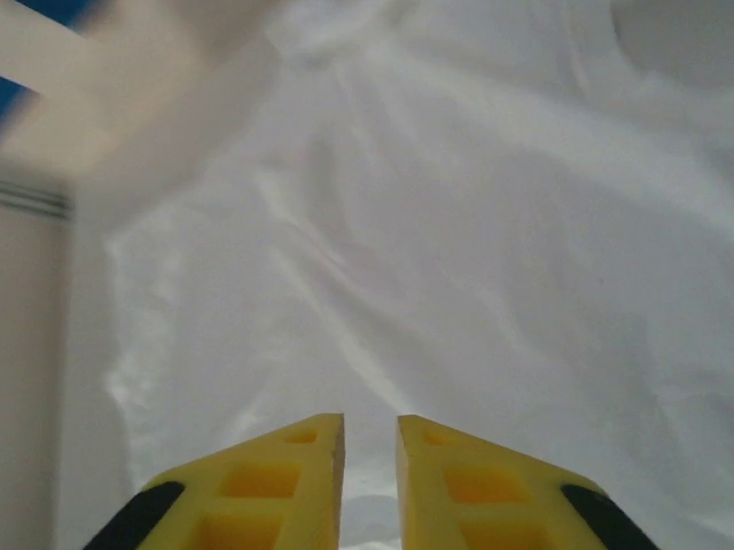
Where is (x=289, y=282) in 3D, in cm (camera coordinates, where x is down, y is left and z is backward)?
(0.7, 6.9, -41.3)

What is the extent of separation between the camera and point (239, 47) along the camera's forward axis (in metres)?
0.519

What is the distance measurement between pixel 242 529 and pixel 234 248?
42.9 cm

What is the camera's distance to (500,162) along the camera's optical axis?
0.307 meters

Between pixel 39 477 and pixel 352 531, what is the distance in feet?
1.964

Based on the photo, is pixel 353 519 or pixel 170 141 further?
pixel 170 141

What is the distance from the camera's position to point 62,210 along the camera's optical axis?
0.798 metres

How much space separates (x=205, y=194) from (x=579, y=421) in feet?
1.434

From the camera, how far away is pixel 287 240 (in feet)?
1.388

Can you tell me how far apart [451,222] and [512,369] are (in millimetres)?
110

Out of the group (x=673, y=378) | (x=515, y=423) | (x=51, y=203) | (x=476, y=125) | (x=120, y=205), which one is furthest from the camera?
(x=51, y=203)

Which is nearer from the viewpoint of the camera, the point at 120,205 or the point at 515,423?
the point at 515,423

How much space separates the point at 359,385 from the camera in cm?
34.9

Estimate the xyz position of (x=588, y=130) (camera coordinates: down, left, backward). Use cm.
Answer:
(-8.9, -13.8, -27.6)

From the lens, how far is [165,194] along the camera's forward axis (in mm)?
570

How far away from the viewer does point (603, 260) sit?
26.0cm

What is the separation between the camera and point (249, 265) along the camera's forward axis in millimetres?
450

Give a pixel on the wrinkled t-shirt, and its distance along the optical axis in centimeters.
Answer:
(436, 230), 33.0 centimeters
